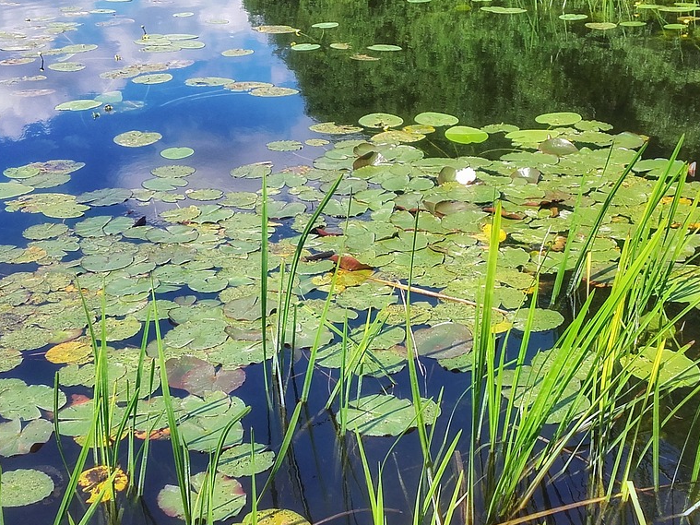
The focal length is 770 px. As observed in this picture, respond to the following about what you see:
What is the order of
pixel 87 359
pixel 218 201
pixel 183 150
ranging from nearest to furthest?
pixel 87 359
pixel 218 201
pixel 183 150

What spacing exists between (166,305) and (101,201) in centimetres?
69

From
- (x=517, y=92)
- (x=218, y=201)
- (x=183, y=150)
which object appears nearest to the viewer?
(x=218, y=201)

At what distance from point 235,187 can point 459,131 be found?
2.86 ft

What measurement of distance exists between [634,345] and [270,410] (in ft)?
2.50

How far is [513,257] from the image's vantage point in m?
1.96

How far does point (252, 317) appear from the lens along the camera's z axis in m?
1.72

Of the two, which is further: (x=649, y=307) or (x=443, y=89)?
(x=443, y=89)

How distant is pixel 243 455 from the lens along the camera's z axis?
52.9 inches

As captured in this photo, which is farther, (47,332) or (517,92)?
(517,92)

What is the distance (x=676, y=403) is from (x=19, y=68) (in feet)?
11.0

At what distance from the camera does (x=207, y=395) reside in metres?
1.48

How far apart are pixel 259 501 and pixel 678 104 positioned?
2.57 m

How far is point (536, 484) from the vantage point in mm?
1200

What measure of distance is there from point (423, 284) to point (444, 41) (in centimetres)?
269

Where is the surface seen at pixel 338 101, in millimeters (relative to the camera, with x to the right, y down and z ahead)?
(-43, -671, 3241)

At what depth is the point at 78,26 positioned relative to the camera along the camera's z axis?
15.0 ft

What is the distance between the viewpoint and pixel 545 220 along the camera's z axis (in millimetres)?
2179

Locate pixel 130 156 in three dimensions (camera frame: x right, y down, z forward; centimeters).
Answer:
(-75, -36, 272)

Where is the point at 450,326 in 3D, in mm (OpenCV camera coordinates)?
(221, 139, 1677)

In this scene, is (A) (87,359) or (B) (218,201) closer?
(A) (87,359)

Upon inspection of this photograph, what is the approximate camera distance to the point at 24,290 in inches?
73.6

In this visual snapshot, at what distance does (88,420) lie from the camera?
1.42 meters
